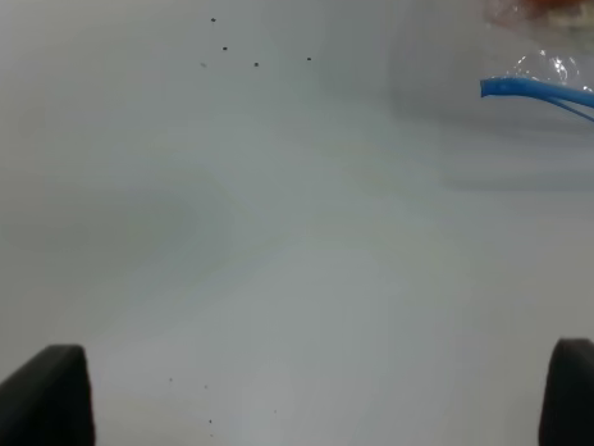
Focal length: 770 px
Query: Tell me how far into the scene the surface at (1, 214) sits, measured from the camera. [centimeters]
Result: 37.3 centimeters
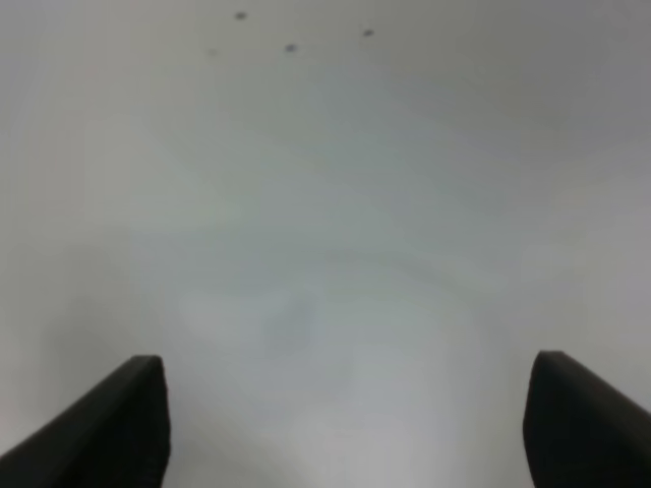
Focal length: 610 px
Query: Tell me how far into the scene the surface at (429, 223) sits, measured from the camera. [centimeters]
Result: 24.5 centimeters
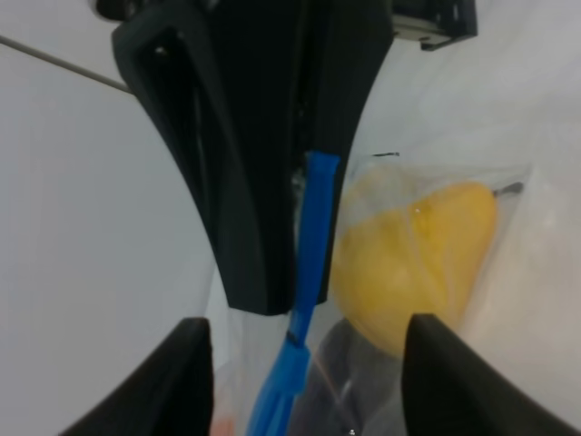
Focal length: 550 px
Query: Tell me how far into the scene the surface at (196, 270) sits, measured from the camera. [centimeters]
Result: 51.9 centimeters
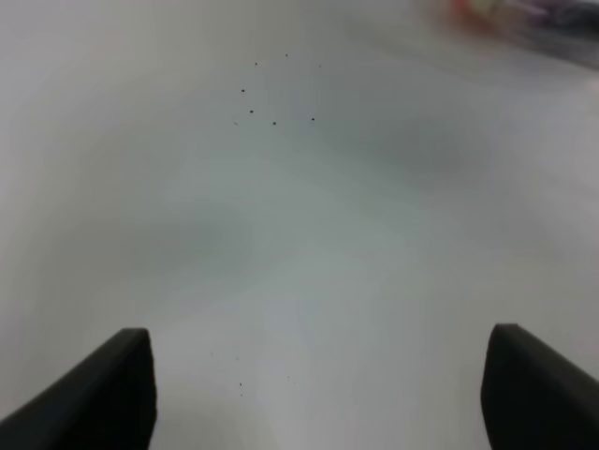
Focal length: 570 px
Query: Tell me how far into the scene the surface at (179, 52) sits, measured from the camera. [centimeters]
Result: 44.4 centimeters
